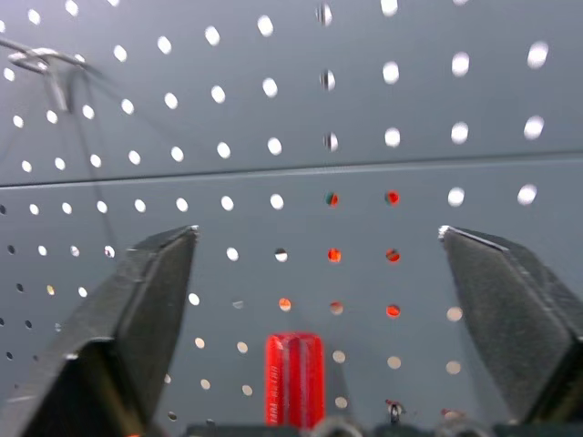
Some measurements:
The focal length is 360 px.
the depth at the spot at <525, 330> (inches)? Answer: 2.7 inches
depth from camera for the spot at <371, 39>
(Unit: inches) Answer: 5.4 inches
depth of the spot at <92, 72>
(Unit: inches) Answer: 6.7 inches
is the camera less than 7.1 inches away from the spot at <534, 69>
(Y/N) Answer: Y
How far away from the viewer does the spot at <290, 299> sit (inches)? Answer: 6.6 inches
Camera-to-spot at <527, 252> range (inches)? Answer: 3.1 inches
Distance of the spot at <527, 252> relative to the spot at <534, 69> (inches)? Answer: 3.2 inches
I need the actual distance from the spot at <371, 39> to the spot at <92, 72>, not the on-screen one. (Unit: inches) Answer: 5.1 inches
